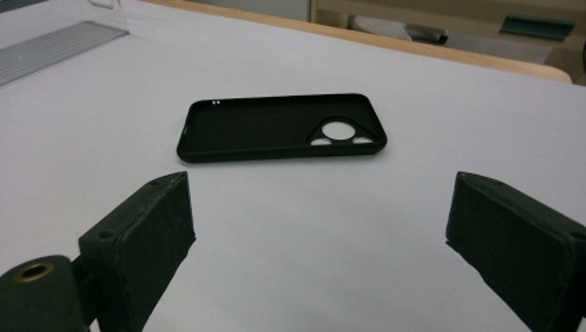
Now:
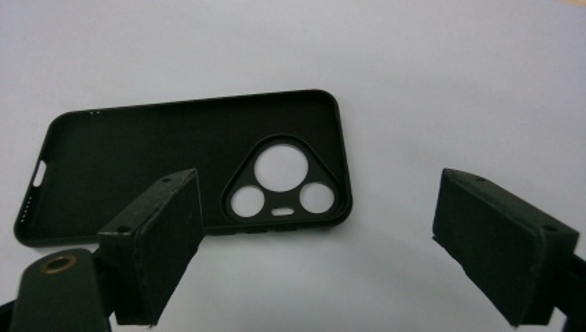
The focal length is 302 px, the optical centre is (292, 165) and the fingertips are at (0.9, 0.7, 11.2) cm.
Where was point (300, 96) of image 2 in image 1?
[346, 97]
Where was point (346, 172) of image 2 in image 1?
[381, 128]
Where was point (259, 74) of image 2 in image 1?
[316, 90]
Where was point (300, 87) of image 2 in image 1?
[346, 92]
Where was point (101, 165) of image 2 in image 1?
[223, 126]
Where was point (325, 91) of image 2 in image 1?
[361, 94]
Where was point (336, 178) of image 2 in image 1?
[374, 133]
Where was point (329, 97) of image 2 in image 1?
[364, 97]
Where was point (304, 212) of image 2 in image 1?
[356, 143]
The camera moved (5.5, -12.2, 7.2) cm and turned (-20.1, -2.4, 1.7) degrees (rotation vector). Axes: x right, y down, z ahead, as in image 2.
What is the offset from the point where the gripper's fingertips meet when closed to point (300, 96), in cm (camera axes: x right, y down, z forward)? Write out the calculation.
Match in image 1: (346, 97)
Lens distortion: small
Without the rotation = (346, 97) rotated by (20.1, 2.4, -1.7) degrees = (365, -33)
Disparity in y = -33 - 96 = -129 px
Pixels from centre = -33 - 165 = -198 px
Depth = (focal length * move down - pixels from centre * move ahead) / disparity = (302 * (-12.2) - (-198) * 7.2) / (-129) = (-3684.4 - (-1425.6)) / (-129) = -2258.8 / (-129) = 17.5 cm
Right of the camera = (x - centre x) * depth / focal length = (300 - 292) * 17.5 / 302 = 0.5 cm
Down from the camera = (y - centre y) * depth / focal length = (96 - 165) * 17.5 / 302 = -4.0 cm
From the fingertips = (right, down, depth) - fingertips = (0.5, -4.0, 17.5) - (0.9, 0.7, 11.2) = (-0.4, -4.7, 6.3) cm
Between the fingers? no
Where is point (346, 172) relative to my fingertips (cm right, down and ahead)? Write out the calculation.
Match in image 1: (381, 128)
Lens distortion: small
Without the rotation = (381, 128) rotated by (20.1, 2.4, -1.7) degrees = (403, 6)
Disparity in y = 6 - 172 = -166 px
Pixels from centre = 6 - 165 = -159 px
Depth = (focal length * move down - pixels from centre * move ahead) / disparity = (302 * (-12.2) - (-159) * 7.2) / (-166) = (-3684.4 - (-1144.8)) / (-166) = -2539.6 / (-166) = 15.3 cm
Right of the camera = (x - centre x) * depth / focal length = (346 - 292) * 15.3 / 302 = 2.7 cm
Down from the camera = (y - centre y) * depth / focal length = (172 - 165) * 15.3 / 302 = 0.4 cm
From the fingertips = (right, down, depth) - fingertips = (2.7, 0.4, 15.3) - (0.9, 0.7, 11.2) = (1.8, -0.3, 4.1) cm
Between the fingers? no
